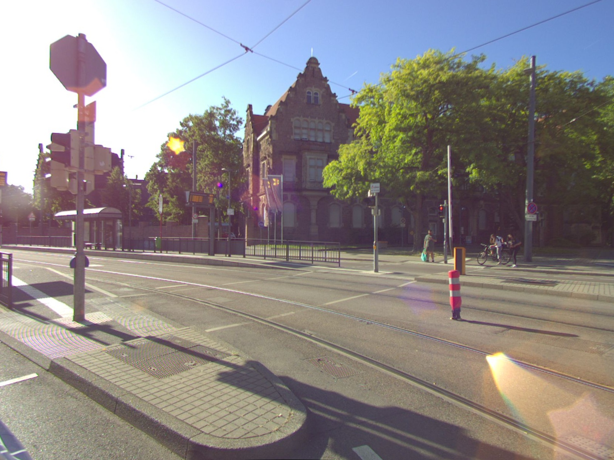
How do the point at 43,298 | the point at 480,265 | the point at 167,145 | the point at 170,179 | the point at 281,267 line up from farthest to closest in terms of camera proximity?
the point at 167,145
the point at 170,179
the point at 480,265
the point at 281,267
the point at 43,298

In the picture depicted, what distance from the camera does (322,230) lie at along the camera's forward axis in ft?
142

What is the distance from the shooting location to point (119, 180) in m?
50.6

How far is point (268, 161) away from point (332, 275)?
31034 millimetres

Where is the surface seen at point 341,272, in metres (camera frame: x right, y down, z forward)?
(1.18, 1.44, 13.37)

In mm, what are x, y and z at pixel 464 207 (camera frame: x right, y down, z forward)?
(17386, -2379, 43166)

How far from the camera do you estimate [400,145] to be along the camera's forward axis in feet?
88.7

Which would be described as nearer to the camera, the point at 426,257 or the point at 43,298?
the point at 43,298

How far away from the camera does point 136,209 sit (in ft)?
171

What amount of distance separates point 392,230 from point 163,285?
33995mm

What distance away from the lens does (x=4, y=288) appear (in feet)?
28.5

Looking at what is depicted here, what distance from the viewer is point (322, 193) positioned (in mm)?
42139

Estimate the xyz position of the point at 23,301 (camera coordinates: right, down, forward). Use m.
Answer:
(-5.73, 1.41, 7.51)

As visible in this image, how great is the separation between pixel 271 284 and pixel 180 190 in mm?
49509

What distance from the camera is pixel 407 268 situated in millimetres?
15693

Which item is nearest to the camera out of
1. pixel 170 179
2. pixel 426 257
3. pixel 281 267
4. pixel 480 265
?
pixel 281 267

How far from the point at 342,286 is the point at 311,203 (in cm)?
3227

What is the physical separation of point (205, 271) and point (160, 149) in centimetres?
5057

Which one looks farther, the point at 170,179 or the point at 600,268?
the point at 170,179

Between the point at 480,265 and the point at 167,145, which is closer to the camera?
the point at 480,265

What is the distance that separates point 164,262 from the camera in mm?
18930

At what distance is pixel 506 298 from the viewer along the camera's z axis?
8.53 meters

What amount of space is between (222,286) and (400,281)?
511 centimetres
